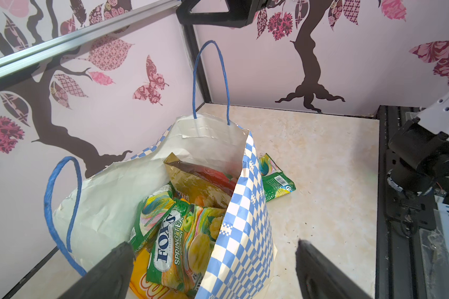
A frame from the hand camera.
Operator: Scanning the picture left to right like English text, which would you reach first, the yellow-orange packet @ <155, 294> or the green packet @ <278, 185>?
A. the green packet
B. the yellow-orange packet
Robot: B.
Operator: A crop window is centered on the yellow-orange packet @ <155, 294>. To re-center it on the green packet @ <278, 185>, which way should it slide, right or left?
A. left
B. right
Robot: B.
Operator: If the green packet @ <278, 185> and the yellow-orange packet @ <155, 294> swapped places, would the green packet @ <278, 185> look smaller to the camera afterward?
A. no
B. yes
Robot: A.
Operator: Consider two claims. First: the yellow-orange packet @ <155, 294> is farther from the lens than the green packet @ <278, 185>. Second: the green packet @ <278, 185> is farther from the lens than the yellow-orange packet @ <155, 294>. Which one is wrong, the first claim or the second claim?
A. the second claim
B. the first claim
Robot: B.
